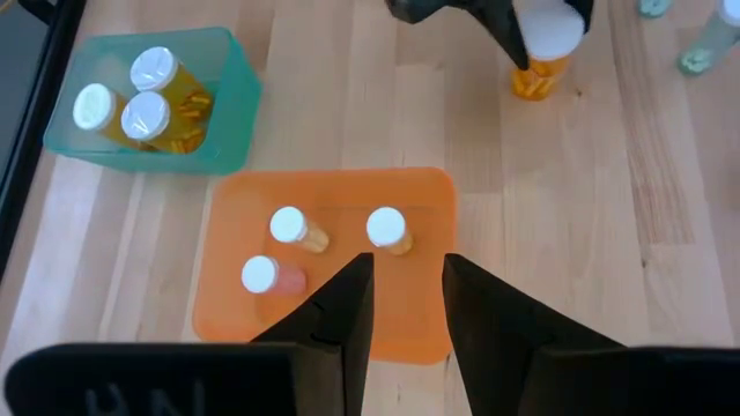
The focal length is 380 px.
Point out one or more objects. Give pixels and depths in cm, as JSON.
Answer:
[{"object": "orange bin", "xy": [220, 288], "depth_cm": 30.0}]

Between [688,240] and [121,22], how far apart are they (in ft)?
2.151

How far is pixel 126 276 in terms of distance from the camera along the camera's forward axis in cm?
37.4

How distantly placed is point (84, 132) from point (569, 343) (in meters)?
0.449

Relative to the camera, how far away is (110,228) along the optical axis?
395 mm

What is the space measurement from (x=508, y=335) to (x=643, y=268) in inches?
10.65

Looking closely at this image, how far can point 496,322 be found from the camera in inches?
2.75

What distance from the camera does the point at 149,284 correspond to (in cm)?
36.5

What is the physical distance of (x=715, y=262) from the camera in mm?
263

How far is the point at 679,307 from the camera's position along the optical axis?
10.25 inches

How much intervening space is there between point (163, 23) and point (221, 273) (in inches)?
14.07

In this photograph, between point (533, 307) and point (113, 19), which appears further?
point (113, 19)

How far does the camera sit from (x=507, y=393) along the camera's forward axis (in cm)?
6.7

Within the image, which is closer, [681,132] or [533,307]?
[533,307]

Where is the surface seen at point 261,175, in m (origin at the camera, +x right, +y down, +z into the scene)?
(-0.087, -0.029, 0.291)

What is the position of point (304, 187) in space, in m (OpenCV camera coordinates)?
(-0.055, -0.020, 0.302)

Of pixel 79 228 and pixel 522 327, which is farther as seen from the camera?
pixel 79 228

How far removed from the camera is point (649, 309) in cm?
26.4
